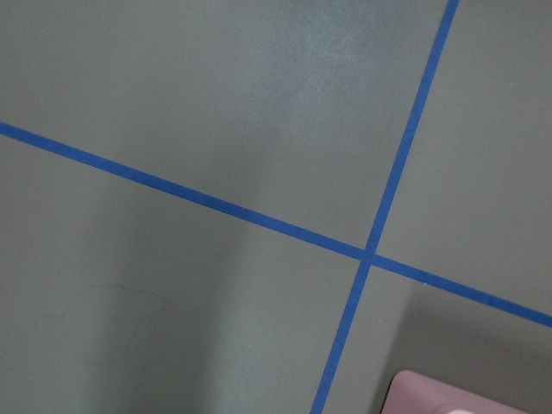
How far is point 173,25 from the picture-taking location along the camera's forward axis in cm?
35.1

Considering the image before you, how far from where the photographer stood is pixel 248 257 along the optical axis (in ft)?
1.133

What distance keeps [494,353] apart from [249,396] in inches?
8.65

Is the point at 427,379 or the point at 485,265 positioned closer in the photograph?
the point at 427,379

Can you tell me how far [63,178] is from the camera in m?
0.339

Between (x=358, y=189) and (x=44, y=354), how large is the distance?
30.1cm

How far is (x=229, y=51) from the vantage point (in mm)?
353

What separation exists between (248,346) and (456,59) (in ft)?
1.042

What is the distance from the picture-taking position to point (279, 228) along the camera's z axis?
34.8 cm

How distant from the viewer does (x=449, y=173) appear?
1.181ft

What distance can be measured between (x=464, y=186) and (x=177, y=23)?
295 mm

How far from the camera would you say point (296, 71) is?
0.356m

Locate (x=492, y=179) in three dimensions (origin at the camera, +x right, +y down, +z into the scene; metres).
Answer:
(0.195, -0.024, 0.362)

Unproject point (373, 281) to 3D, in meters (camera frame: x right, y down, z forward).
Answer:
(0.084, 0.067, 0.351)

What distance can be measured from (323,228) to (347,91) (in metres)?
0.124

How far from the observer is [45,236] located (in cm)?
33.6

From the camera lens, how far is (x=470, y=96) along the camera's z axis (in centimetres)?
36.4

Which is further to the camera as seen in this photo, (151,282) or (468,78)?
(468,78)

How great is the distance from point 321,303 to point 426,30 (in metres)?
0.265

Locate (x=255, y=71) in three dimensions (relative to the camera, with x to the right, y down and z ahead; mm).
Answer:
(-19, -119, 354)
